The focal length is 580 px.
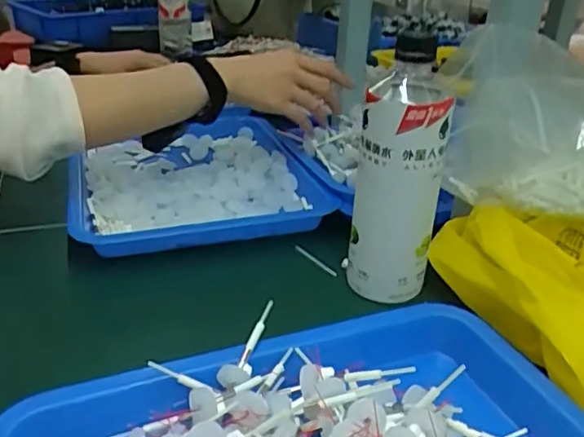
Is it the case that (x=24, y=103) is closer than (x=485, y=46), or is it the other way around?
(x=485, y=46)

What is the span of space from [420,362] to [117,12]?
1.112 meters

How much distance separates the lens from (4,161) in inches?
20.47

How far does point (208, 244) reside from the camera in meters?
0.564

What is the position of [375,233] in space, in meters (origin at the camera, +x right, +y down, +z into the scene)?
(0.070, 0.013, 0.486)

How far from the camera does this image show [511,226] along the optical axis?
0.457 meters

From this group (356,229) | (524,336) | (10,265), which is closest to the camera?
(524,336)

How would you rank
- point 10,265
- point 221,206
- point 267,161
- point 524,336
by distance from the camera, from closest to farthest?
point 524,336 → point 10,265 → point 221,206 → point 267,161

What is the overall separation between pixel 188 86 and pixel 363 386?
0.402 metres

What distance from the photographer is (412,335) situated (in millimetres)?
428

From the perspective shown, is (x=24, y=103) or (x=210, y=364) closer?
(x=210, y=364)

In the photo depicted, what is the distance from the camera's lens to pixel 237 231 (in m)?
0.559

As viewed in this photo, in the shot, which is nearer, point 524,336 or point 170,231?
point 524,336

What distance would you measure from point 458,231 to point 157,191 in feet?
1.045

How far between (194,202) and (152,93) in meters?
0.123

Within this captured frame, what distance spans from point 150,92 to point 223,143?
0.722 ft

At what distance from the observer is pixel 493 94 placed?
43.3cm

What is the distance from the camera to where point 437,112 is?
0.426 meters

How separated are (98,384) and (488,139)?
34.8cm

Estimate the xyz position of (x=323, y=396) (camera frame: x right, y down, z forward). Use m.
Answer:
(0.018, 0.101, 0.329)

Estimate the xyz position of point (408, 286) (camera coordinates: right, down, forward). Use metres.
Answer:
(0.099, 0.058, 0.495)

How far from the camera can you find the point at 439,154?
0.443 metres

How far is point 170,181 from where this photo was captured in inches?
26.44
